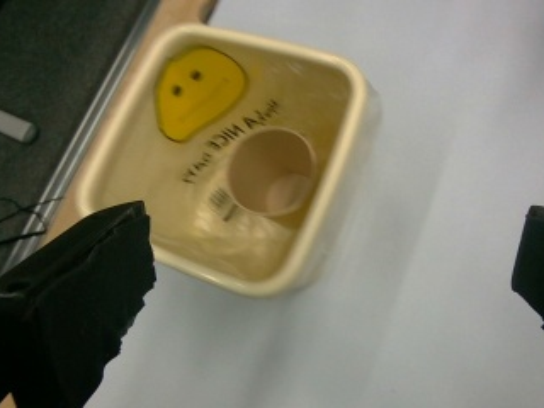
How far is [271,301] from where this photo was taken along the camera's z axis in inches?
13.75

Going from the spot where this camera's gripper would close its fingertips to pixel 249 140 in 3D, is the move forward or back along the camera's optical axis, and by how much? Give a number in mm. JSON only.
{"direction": "forward", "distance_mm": 192}

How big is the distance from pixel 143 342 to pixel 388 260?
0.251m

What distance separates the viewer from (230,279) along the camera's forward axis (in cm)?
21.1

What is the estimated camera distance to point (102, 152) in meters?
0.255

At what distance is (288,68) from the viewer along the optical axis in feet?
0.845

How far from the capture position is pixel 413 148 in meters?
0.348

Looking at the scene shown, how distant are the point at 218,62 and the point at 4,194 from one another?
4.521ft

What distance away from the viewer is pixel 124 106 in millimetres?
262

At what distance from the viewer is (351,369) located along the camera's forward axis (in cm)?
31.6

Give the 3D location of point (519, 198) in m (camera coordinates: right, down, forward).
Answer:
(0.220, -0.005, 0.312)

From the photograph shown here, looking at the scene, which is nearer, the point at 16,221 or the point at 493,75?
the point at 493,75

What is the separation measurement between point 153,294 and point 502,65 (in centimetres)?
41.4

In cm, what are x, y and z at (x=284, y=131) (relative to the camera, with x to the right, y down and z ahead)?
(1.1, -5.8, 29.5)

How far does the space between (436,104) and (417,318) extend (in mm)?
205

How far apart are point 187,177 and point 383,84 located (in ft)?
0.711

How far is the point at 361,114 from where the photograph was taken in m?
0.217

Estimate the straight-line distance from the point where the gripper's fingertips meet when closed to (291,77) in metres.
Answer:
0.182

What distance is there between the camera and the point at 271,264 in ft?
1.159

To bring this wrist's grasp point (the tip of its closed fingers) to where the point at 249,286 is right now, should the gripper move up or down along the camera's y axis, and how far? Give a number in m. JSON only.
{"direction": "down", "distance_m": 0.038}

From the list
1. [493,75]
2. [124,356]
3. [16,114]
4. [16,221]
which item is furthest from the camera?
[16,114]

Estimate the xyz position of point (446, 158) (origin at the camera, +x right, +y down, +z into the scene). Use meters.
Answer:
(0.165, -0.043, 0.337)

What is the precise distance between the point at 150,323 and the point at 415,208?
0.282m

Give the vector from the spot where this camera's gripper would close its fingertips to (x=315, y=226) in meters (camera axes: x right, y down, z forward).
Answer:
(0.007, 0.005, 0.095)

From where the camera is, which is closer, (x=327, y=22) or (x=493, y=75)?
(x=493, y=75)

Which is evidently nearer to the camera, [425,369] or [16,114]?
[425,369]

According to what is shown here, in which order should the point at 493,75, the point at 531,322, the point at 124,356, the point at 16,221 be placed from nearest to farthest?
the point at 531,322
the point at 493,75
the point at 124,356
the point at 16,221
